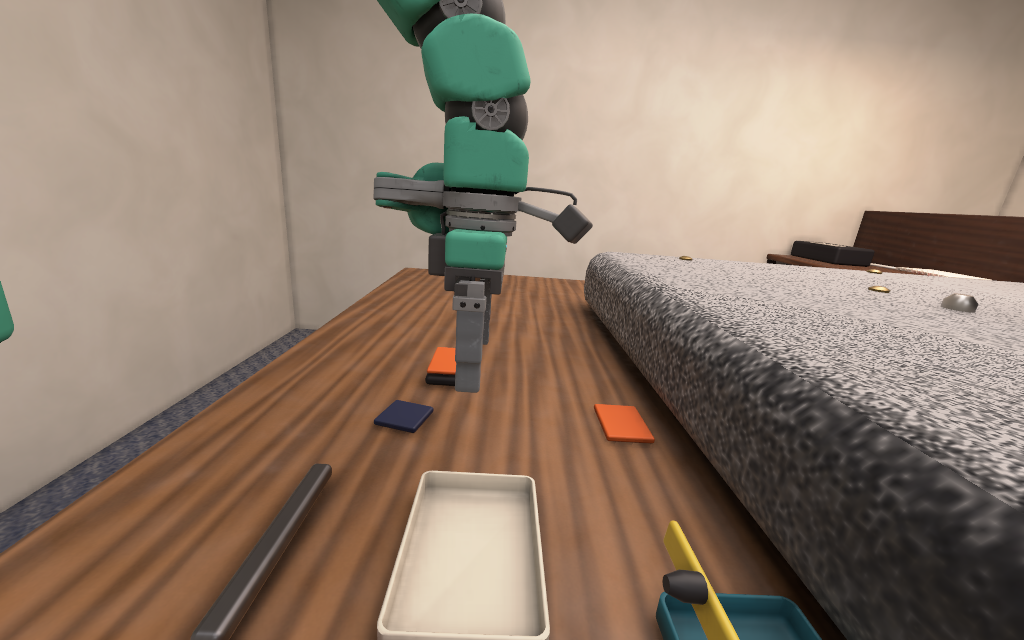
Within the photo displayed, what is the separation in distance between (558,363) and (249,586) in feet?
1.62

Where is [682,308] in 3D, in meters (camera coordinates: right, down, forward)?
(0.218, -0.015, 0.508)

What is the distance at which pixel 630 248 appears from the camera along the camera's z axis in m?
2.62

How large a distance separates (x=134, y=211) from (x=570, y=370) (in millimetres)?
1805

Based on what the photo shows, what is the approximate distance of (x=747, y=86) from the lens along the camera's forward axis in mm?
2348

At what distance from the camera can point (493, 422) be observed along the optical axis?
477mm

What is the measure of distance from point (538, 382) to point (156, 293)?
1813 millimetres

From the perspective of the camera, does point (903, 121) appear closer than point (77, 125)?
No

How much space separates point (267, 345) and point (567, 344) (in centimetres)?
231.3

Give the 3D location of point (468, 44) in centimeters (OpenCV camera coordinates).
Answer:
(-3.1, -19.9, 28.7)

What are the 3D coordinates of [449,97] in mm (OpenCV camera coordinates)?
(-47, -168, 301)

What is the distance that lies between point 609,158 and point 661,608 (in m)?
2.55

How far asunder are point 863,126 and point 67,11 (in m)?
3.72

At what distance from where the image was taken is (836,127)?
242.2 cm

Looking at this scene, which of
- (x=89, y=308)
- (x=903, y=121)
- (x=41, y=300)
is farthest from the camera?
(x=903, y=121)

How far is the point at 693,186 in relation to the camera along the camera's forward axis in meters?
2.51

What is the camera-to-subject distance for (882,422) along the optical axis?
0.807 ft

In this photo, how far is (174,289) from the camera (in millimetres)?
1703

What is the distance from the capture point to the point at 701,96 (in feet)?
7.74

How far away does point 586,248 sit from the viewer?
261.7 centimetres

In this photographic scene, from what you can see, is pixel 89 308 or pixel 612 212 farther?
pixel 612 212

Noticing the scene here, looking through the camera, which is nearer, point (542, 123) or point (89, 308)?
point (89, 308)

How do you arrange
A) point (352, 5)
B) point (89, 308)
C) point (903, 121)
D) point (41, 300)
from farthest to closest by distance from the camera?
point (903, 121)
point (352, 5)
point (89, 308)
point (41, 300)
